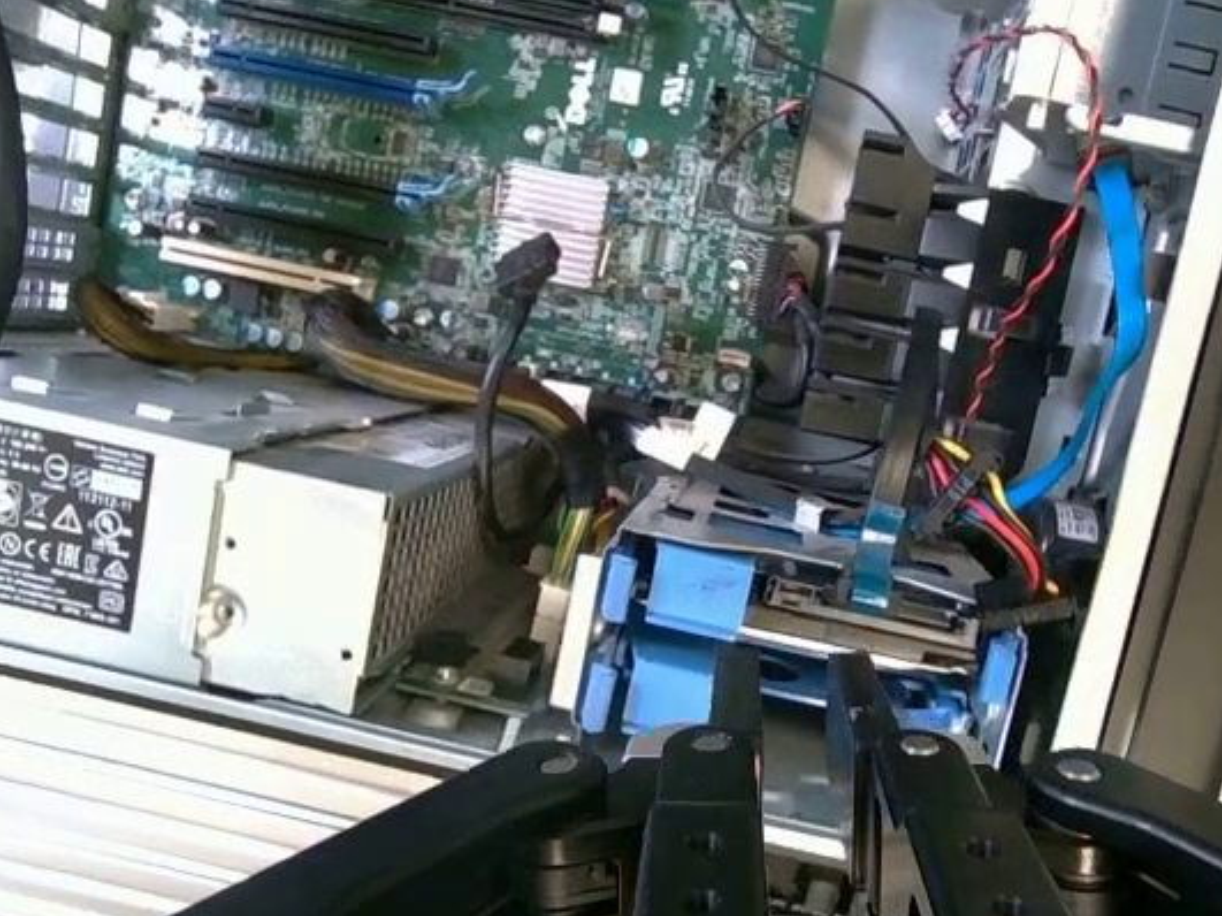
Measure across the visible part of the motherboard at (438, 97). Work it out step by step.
Real size: about 28.6 cm
Edges: (129, 58), (800, 143)
Size in the image = sqrt((800 - 129)^2 + (143 - 58)^2) = 676 px
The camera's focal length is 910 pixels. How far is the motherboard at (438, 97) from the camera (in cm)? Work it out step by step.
Depth = focal length * real size / size in the image = 910 * 28.6 / 676 = 38.5 cm
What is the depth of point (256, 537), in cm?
24.1
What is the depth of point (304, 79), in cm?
37.4
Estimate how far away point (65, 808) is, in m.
0.437
